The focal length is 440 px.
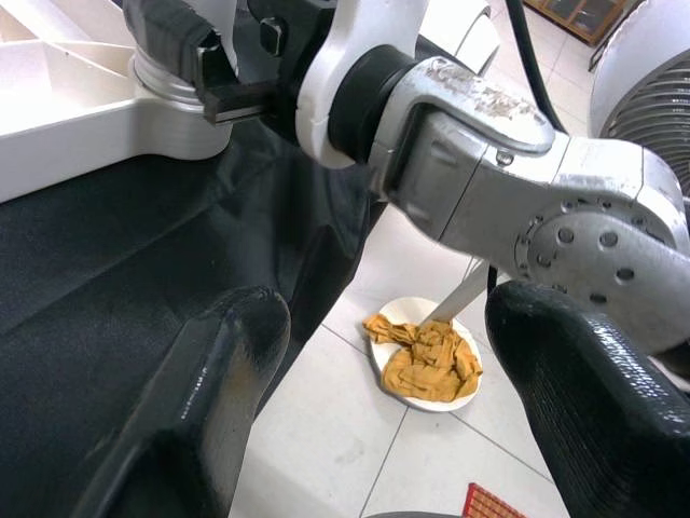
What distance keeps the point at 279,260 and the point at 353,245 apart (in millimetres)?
71

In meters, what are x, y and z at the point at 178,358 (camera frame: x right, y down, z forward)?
(-0.027, 0.014, 0.068)

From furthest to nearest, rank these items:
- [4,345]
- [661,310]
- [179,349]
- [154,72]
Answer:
[154,72]
[4,345]
[661,310]
[179,349]

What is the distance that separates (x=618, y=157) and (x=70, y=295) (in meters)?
0.225

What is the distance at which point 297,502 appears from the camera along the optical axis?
2.651 feet

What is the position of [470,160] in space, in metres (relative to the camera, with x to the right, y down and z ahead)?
(0.038, -0.035, 0.147)

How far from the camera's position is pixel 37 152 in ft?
0.651

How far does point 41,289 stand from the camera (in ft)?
0.637

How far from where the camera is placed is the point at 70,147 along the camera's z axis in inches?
8.26

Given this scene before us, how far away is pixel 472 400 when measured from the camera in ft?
3.171

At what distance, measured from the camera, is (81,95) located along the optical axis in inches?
9.74

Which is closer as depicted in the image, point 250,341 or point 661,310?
point 250,341

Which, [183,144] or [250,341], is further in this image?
[183,144]

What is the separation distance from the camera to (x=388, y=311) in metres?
0.982

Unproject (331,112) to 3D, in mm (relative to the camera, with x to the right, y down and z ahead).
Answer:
(-9, -57, 165)

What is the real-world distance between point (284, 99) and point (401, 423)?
83.8 centimetres

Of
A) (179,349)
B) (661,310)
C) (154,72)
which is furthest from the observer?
(154,72)

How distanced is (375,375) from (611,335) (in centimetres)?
89.7

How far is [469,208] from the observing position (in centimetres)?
15.8

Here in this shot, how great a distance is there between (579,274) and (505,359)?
69 millimetres

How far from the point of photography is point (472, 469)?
0.901 meters

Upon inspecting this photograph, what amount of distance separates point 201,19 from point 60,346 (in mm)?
150
